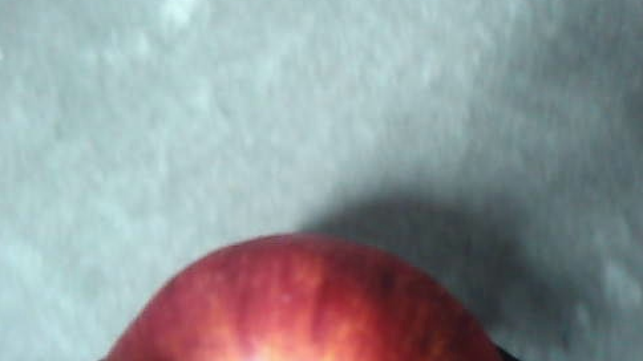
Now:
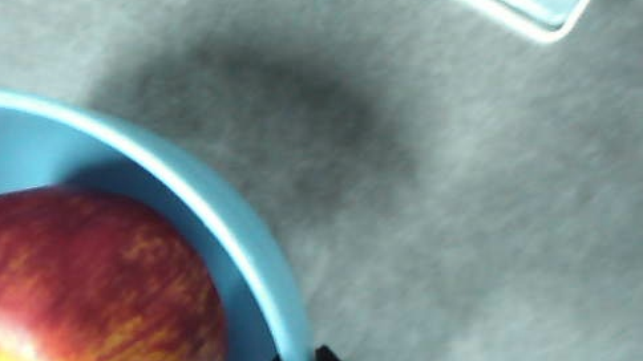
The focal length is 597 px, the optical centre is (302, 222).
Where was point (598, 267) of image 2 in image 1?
out of view
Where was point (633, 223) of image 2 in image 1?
out of view
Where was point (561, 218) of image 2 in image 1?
out of view
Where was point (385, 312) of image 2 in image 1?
out of view
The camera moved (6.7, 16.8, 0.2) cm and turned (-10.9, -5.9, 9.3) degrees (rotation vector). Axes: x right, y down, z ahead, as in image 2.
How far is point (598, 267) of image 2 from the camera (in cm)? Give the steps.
Match in image 1: out of view, so can't triangulate
Depth: about 13.7 cm
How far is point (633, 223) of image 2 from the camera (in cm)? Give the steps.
Match in image 1: out of view, so can't triangulate
Depth: about 13.3 cm
